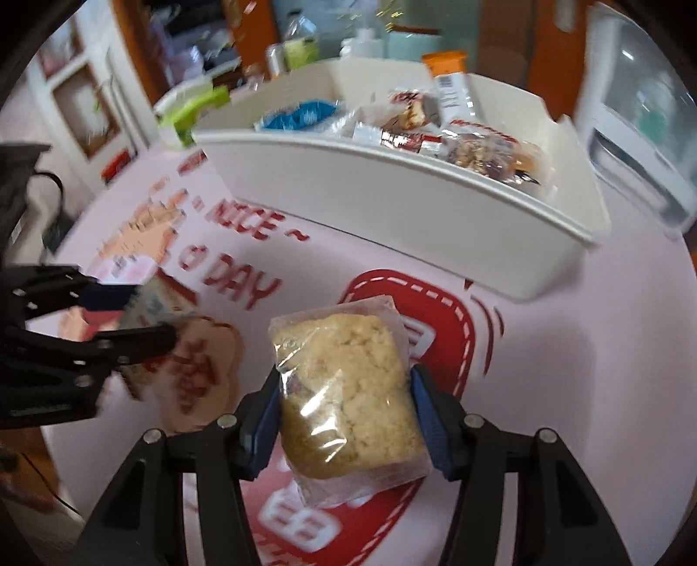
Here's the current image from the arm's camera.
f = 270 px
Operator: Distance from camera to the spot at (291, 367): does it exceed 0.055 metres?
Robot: Yes.
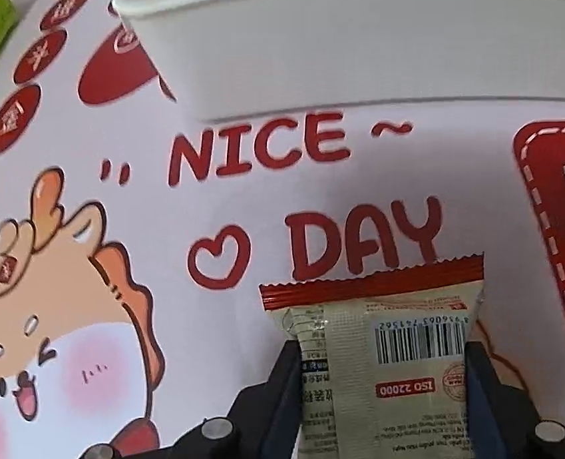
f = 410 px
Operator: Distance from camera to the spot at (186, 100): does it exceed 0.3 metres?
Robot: No.
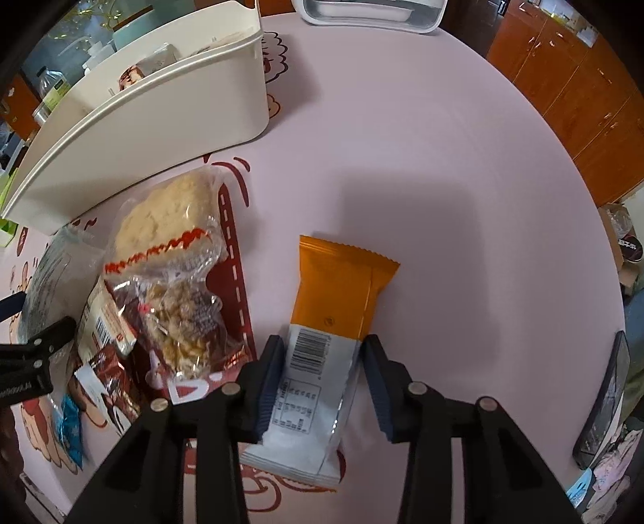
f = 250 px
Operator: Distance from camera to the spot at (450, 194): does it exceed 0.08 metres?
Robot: Yes.
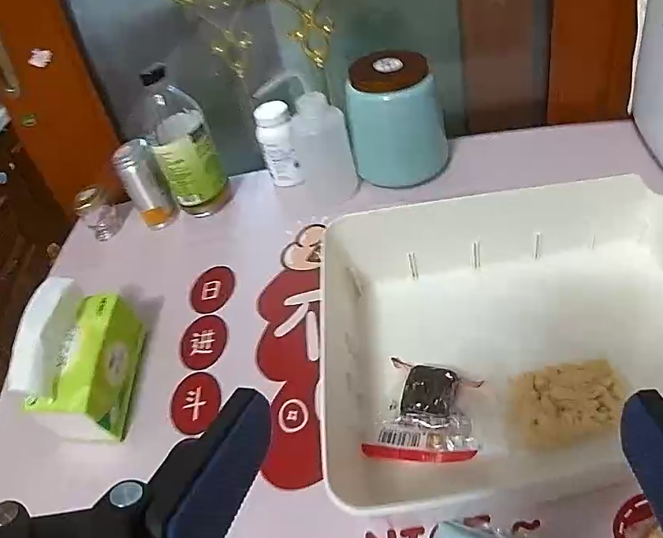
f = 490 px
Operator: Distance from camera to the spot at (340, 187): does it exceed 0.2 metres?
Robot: Yes.
